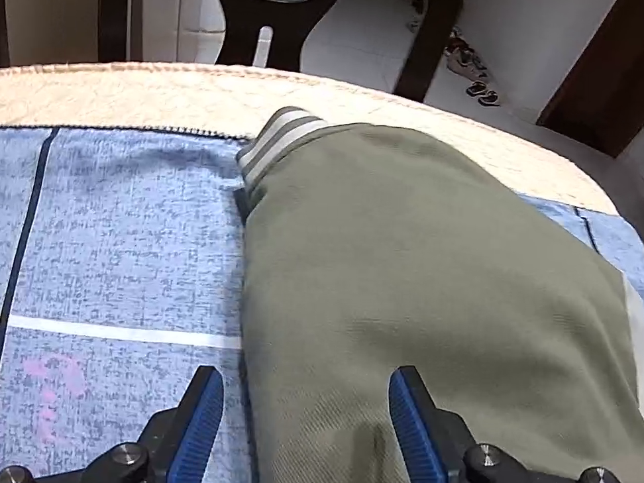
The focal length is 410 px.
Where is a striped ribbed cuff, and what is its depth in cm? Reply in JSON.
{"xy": [293, 124], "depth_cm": 23.1}
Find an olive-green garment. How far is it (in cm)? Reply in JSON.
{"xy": [384, 252], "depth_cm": 16.9}
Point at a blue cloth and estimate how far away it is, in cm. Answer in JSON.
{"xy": [134, 237], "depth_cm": 23.5}
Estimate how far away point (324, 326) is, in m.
0.152
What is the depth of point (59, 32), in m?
0.560
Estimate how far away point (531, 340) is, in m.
0.147
